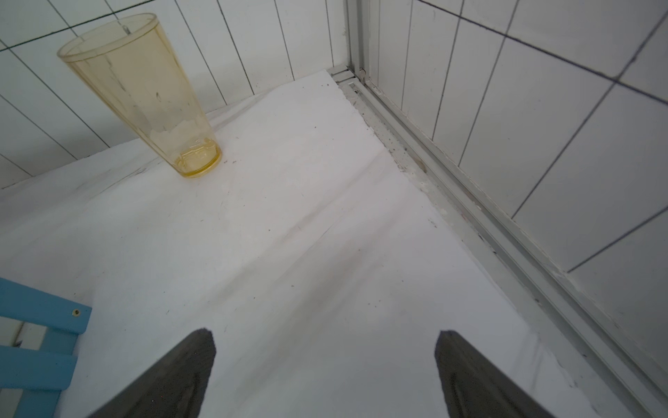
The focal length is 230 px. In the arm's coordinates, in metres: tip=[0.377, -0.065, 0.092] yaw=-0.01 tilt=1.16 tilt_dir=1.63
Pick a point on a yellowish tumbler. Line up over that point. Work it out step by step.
Yellowish tumbler: at (144, 93)
Spot straight below the gripper: (347, 371)
Offset right in the image ≈ -0.164 m
Offset up in the image ≈ 0.186 m
Image right, in the arm's axes = (cos(yaw), sin(yaw)) = (cos(-0.01), sin(-0.01)) = (1.000, -0.010)
Image up, in the arm's axes = (-sin(yaw), cos(yaw)) = (0.010, 1.000)
Move = offset right × image right + offset up × image up = -0.164 × (1.000, -0.010) + 0.186 × (0.010, 1.000) = (-0.162, 0.188) m
Target = tip + move = (0.377, -0.065) + (-0.162, 0.188) = (0.215, 0.123) m
Length of the move = √((-0.162)² + 0.188²) = 0.248 m
Lined up to begin with (within 0.02 m)? 0.248 ≥ 0.02, so no
